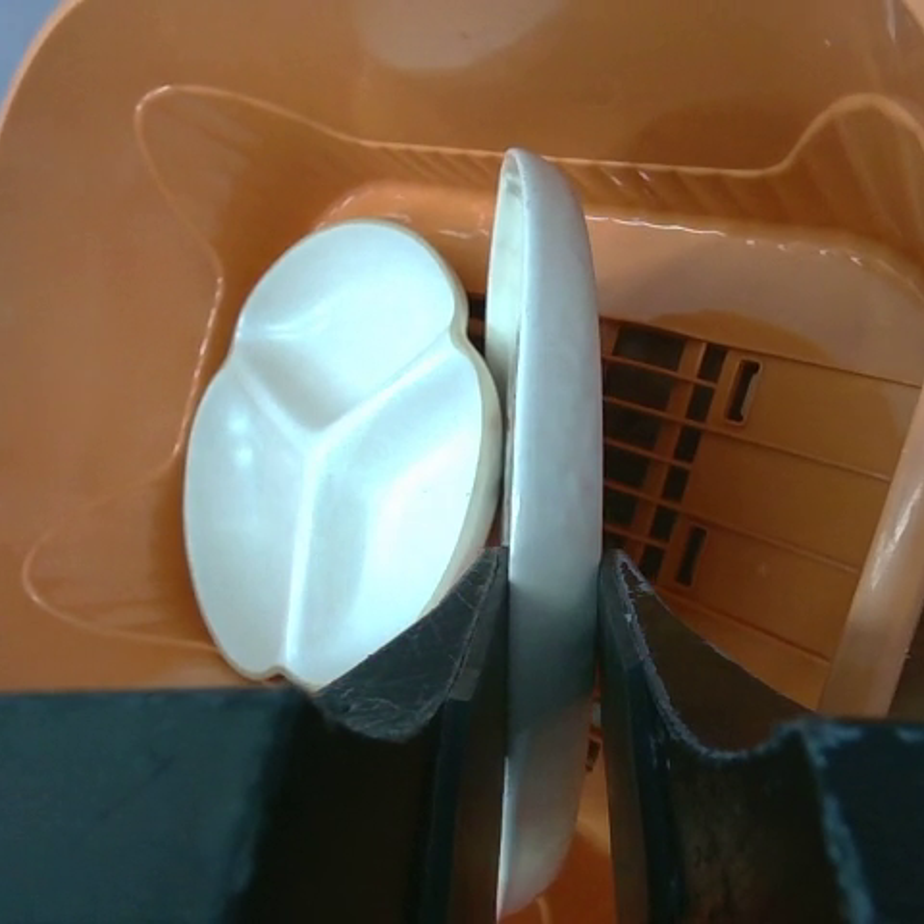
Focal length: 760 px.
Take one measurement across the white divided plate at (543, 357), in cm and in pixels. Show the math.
Physical span ≈ 13.8 cm
Edges: (537, 158), (557, 871)
Span in pixels = √((557 - 537)² + (871 - 158)²) = 713 px
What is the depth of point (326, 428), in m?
0.346
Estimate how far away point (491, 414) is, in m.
0.292
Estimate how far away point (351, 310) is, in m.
0.347
